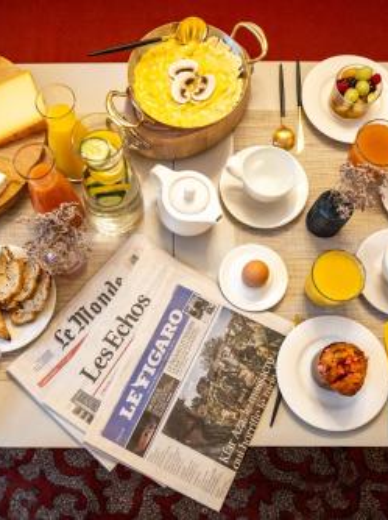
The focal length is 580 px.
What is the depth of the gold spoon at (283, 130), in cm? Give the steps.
Edge pixels: (282, 63), (275, 146)
Real size parallel to the image plane ≈ 18.8 cm
Apparent size = √((282 − 275)² + (146 − 63)²) = 83 px
Distance from the camera = focal length × real size ÷ apparent size = 580 × 18.8 ÷ 83 = 131.4 cm
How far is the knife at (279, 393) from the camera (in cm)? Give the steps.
Edge pixels: (299, 314), (271, 427)
Real size parallel to the image plane ≈ 23.4 cm
Apparent size = √((299 − 271)² + (427 − 314)²) = 116 px
Distance from the camera = focal length × real size ÷ apparent size = 580 × 23.4 ÷ 116 = 117.0 cm
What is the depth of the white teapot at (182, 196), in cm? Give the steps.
Edge pixels: (156, 204), (221, 205)
Real size parallel to the image plane ≈ 13.4 cm
Apparent size = √((221 − 156)² + (205 − 204)²) = 65 px
Distance from the camera = focal length × real size ÷ apparent size = 580 × 13.4 ÷ 65 = 119.6 cm
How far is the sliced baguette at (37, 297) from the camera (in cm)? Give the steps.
Edge pixels: (51, 274), (15, 325)
Real size parallel to the image plane ≈ 12.7 cm
Apparent size = √((51 − 15)² + (325 − 274)²) = 62 px
Distance from the camera = focal length × real size ÷ apparent size = 580 × 12.7 ÷ 62 = 118.8 cm
